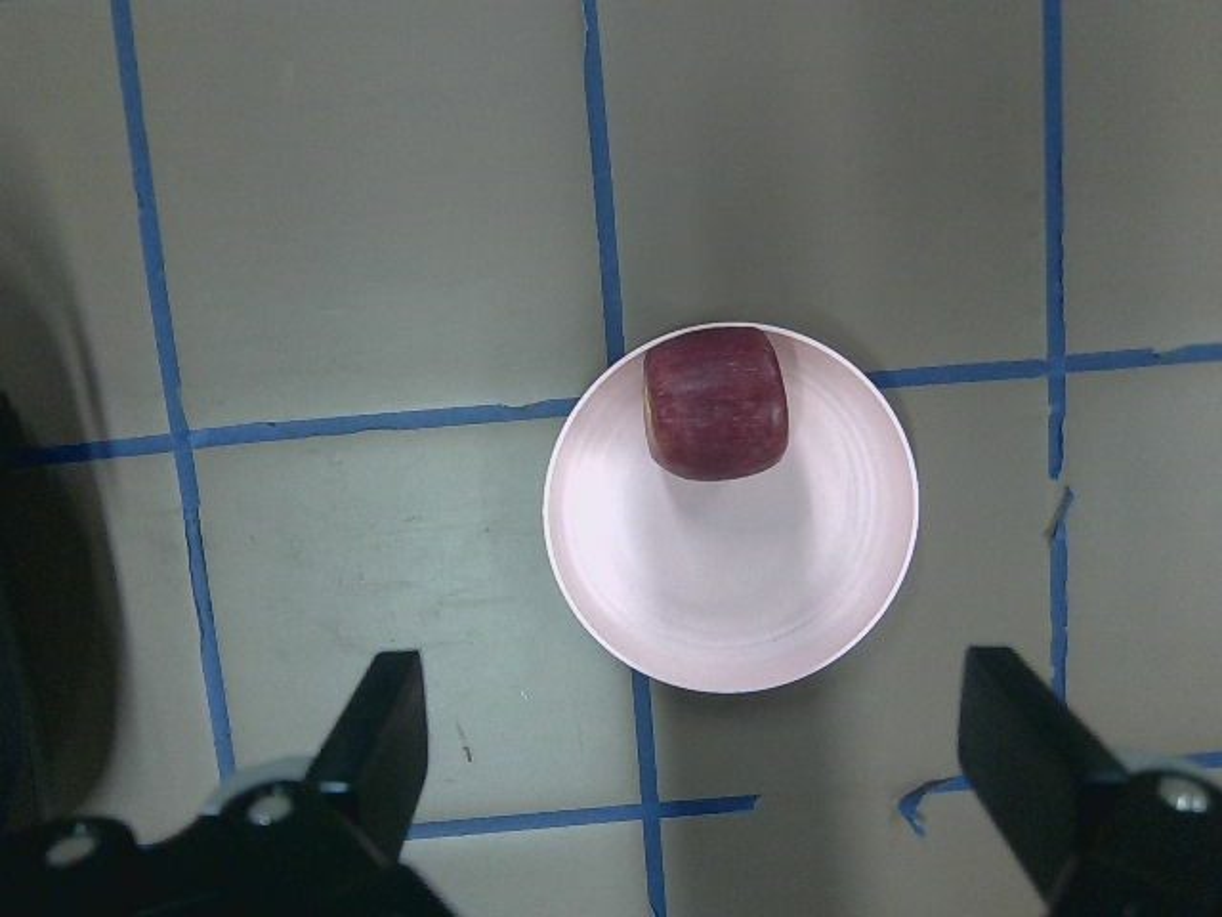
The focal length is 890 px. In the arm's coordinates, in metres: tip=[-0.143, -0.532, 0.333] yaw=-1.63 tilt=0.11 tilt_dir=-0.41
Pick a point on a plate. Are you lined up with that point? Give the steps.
Plate: pixel (728, 587)
Spot straight below the gripper: (639, 464)
Gap right in the picture: about 0.048 m
Gap up in the picture: about -0.070 m
Picture right, in the arm's axes = (cos(yaw), sin(yaw)) = (cos(-1.63), sin(-1.63)) = (-0.059, -0.998)
Picture up, in the arm's axes = (-sin(yaw), cos(yaw)) = (0.998, -0.059)
Move = gap right * picture right + gap up * picture up = 0.048 * (-0.059, -0.998) + (-0.070) * (0.998, -0.059) = (-0.073, -0.044) m
Target = tip + move = (-0.143, -0.532) + (-0.073, -0.044) = (-0.216, -0.576) m
Length of the move = sqrt((-0.073)^2 + (-0.044)^2) = 0.085 m
Lined up (within 0.02 m)? 0.085 >= 0.02, so no
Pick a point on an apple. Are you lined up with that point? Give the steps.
Apple: pixel (715, 386)
Spot straight below the gripper: (639, 464)
Gap right in the picture: about 0.032 m
Gap up in the picture: about 0.044 m
Picture right, in the arm's axes = (cos(yaw), sin(yaw)) = (cos(-1.63), sin(-1.63)) = (-0.059, -0.998)
Picture up, in the arm's axes = (-sin(yaw), cos(yaw)) = (0.998, -0.059)
Move = gap right * picture right + gap up * picture up = 0.032 * (-0.059, -0.998) + 0.044 * (0.998, -0.059) = (0.042, -0.035) m
Target = tip + move = (-0.143, -0.532) + (0.042, -0.035) = (-0.101, -0.567) m
Length of the move = sqrt(0.042^2 + (-0.035)^2) = 0.055 m
Lined up (within 0.02 m)? 0.055 >= 0.02, so no
